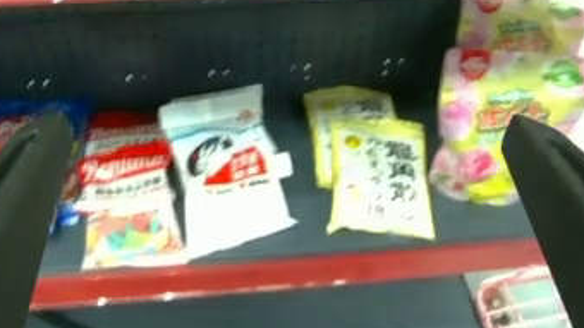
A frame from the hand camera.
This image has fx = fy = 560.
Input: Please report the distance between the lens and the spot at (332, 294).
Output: 43.4 inches
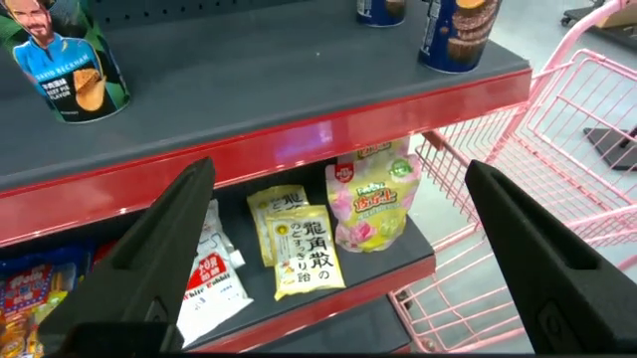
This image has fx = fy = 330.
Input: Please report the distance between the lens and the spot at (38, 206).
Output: 9.8 inches
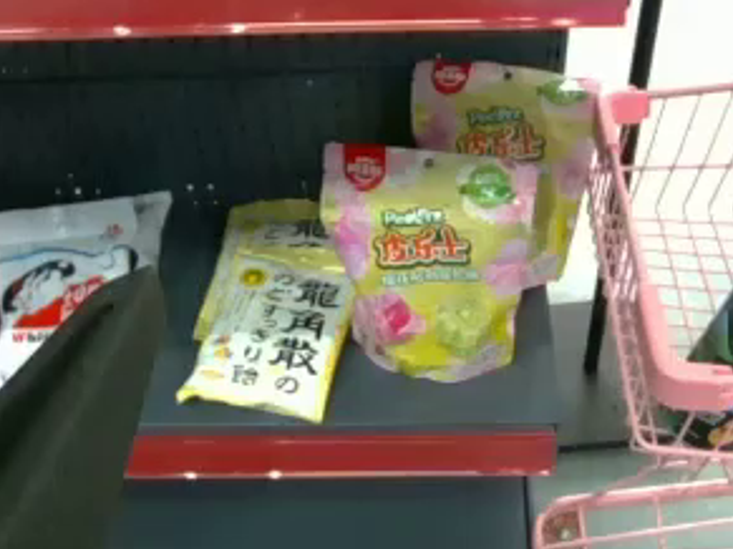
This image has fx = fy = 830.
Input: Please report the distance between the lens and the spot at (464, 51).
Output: 30.2 inches
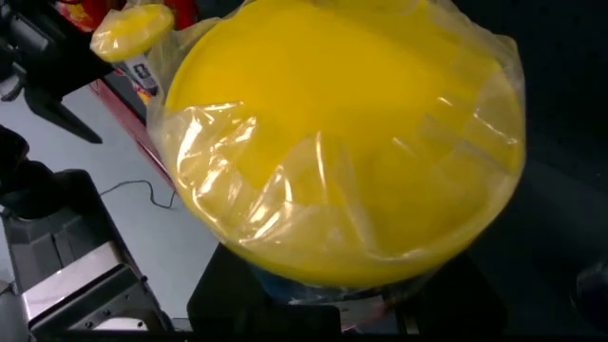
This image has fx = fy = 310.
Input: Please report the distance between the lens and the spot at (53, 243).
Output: 20.0 inches
